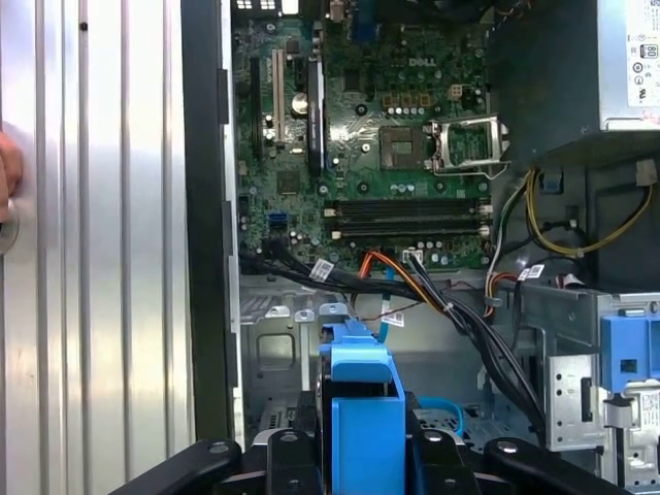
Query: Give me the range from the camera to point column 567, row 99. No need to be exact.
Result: Roughly 294 millimetres.
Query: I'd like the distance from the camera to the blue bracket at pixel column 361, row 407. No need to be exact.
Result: Roughly 115 millimetres.
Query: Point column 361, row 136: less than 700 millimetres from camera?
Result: Yes.
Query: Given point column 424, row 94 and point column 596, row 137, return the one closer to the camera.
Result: Point column 596, row 137.
